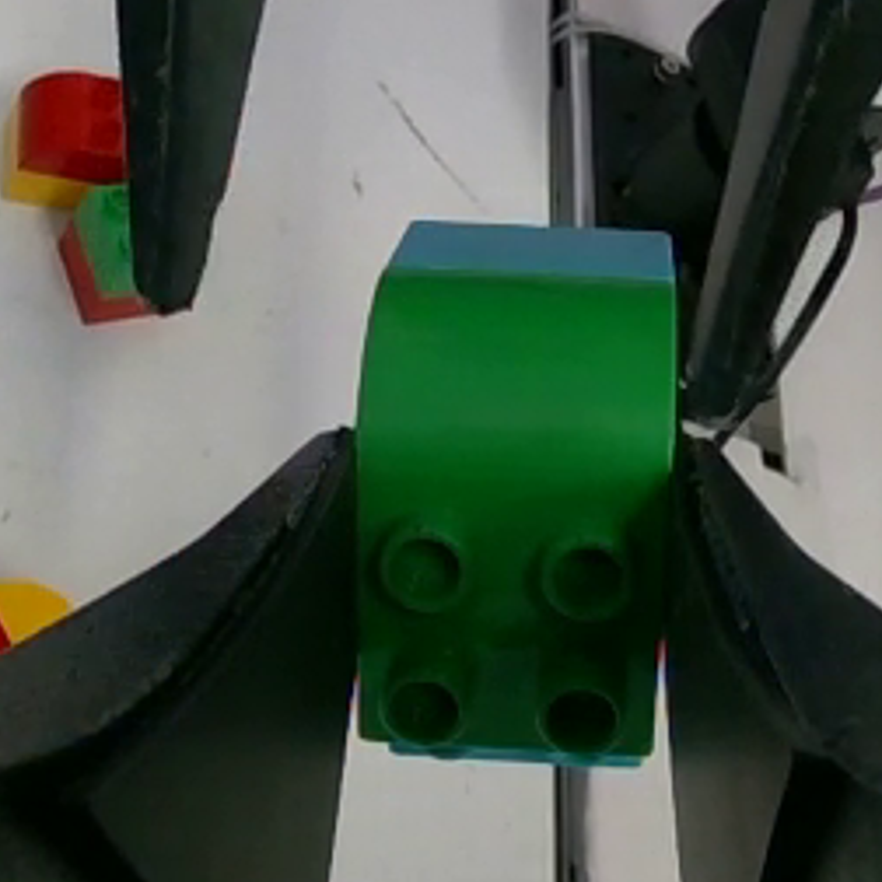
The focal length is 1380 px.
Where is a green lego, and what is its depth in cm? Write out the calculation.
Location: (519, 369)
Opposite edges: (505, 756), (525, 228)
Size in pixels = √((525 − 505)² + (756 − 228)²) = 528 px
Actual size ≈ 5.6 cm
Distance from the camera = focal length × actual size ÷ size in pixels = 1380 × 5.6 ÷ 528 = 14.6 cm
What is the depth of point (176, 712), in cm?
7.6
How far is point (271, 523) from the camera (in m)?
0.11
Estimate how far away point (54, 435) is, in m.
0.43
